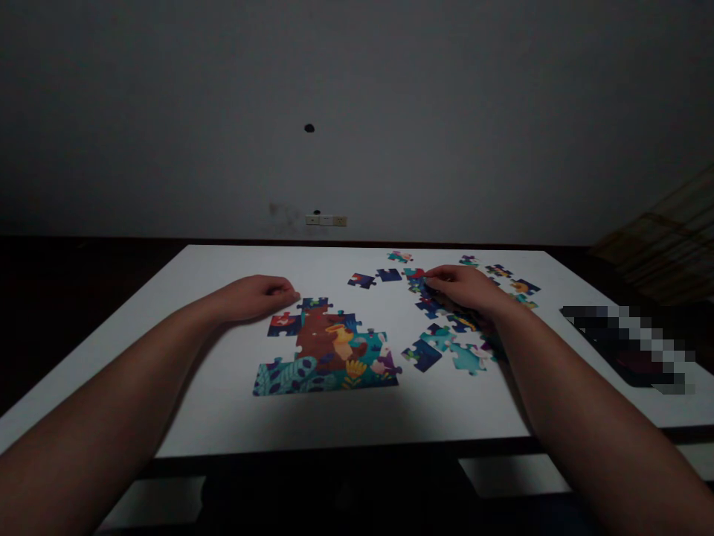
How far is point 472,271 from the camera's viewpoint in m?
0.374

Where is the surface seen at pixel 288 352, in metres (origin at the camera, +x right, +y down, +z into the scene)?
(-0.096, 0.157, 0.328)

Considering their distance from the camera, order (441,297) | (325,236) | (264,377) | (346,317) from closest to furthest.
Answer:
(264,377), (346,317), (441,297), (325,236)

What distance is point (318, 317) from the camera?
0.378 metres

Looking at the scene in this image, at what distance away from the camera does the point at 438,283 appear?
38.5 centimetres

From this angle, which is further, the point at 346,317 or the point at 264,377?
the point at 346,317

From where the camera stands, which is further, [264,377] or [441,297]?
[441,297]

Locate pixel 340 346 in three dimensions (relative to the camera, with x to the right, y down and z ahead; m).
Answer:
(-0.024, 0.151, 0.337)

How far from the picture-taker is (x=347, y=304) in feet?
1.333

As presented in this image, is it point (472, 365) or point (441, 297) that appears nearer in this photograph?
point (472, 365)

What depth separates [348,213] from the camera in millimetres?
1373

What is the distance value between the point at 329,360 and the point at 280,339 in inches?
3.31

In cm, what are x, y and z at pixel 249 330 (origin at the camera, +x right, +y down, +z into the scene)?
(-16.4, 12.6, 35.4)

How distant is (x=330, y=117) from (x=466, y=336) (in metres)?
1.213

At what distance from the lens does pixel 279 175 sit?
117.6 centimetres

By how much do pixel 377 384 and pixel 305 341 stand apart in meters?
0.124

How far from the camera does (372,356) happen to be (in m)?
0.328

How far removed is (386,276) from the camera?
0.476m

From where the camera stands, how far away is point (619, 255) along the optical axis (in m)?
1.613

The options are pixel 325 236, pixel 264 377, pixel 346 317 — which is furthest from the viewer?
pixel 325 236

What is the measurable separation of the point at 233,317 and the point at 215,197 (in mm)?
1176

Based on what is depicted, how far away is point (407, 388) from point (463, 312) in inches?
7.59

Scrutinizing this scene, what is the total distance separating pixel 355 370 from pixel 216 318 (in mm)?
205
